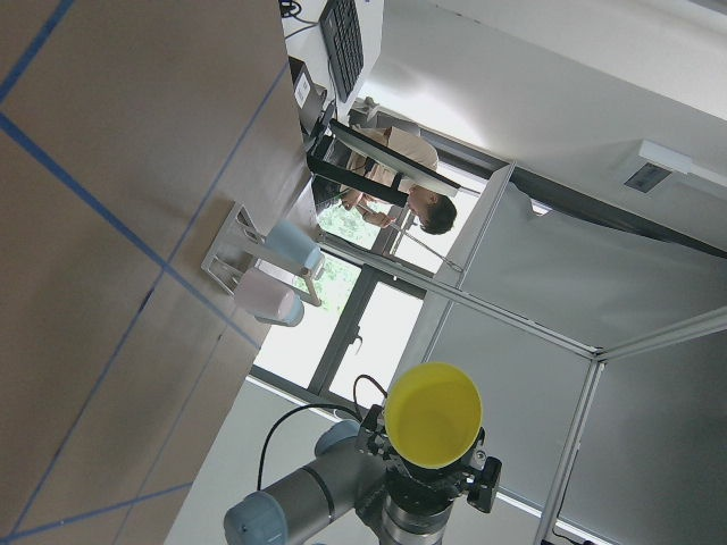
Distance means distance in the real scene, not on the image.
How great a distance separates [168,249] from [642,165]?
259.2 cm

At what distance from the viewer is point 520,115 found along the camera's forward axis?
108.06 inches

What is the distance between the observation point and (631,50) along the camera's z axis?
2145mm

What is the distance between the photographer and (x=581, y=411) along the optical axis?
150.2 centimetres

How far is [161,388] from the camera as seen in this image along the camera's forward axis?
0.96 metres

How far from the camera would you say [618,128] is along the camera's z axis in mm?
2549

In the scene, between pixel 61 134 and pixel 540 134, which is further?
pixel 540 134

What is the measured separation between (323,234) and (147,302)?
89.6 centimetres

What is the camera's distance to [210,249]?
0.91 metres

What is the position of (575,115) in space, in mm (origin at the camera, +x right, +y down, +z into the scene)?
(1032, -784, 2579)

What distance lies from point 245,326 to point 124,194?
0.74m

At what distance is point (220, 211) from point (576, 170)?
102.17 inches

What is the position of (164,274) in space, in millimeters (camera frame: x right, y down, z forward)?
(-296, -2, 783)

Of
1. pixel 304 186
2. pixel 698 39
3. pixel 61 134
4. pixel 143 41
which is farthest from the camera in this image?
pixel 698 39

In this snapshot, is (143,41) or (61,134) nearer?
(61,134)

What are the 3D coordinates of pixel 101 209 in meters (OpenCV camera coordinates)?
(-0.289, -0.073, 0.582)

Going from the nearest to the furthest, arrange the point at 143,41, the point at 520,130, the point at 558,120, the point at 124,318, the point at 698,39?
the point at 143,41, the point at 124,318, the point at 698,39, the point at 558,120, the point at 520,130

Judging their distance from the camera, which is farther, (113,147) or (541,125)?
(541,125)

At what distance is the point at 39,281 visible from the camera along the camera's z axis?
53.4cm

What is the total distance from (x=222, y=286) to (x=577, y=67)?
2.00 meters

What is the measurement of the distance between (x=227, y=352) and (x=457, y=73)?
6.606 feet

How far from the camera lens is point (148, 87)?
0.57 metres

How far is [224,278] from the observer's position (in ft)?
3.34
